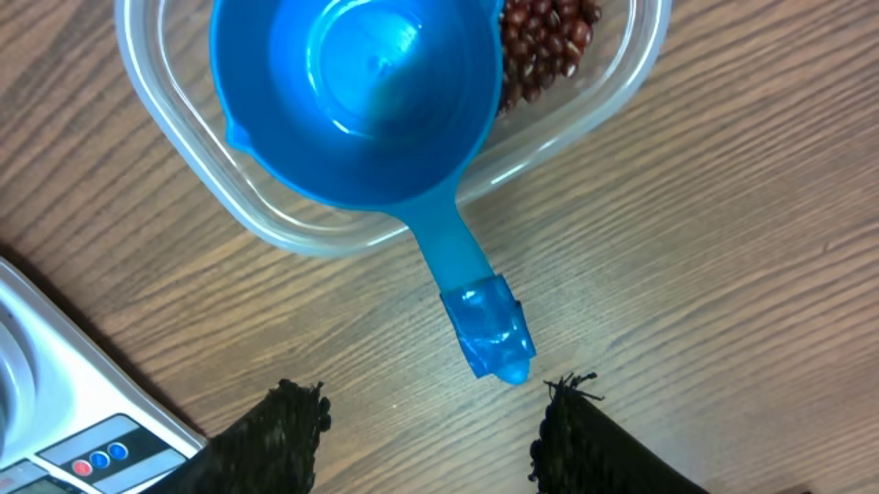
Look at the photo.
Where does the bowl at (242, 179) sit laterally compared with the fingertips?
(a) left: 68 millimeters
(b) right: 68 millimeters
(a) left: 68 millimeters
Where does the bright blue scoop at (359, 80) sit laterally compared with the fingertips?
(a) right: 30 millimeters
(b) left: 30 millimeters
(b) left: 30 millimeters
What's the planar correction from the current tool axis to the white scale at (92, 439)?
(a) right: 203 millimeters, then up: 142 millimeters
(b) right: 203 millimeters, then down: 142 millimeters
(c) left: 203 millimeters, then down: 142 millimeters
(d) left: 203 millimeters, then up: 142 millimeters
(c) left: 203 millimeters, then down: 142 millimeters
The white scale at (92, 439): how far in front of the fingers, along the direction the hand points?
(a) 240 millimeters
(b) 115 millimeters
(b) 115 millimeters
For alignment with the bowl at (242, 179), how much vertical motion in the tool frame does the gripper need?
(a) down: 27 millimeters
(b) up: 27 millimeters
(b) up: 27 millimeters
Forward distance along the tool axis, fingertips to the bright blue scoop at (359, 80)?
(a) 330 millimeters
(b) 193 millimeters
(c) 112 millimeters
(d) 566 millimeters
(c) 112 millimeters
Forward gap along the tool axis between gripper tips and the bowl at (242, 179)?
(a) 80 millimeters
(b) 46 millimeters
(a) 80 millimeters
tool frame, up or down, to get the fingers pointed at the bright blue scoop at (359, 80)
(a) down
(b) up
(b) up
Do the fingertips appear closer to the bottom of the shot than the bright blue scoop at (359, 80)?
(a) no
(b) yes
(b) yes
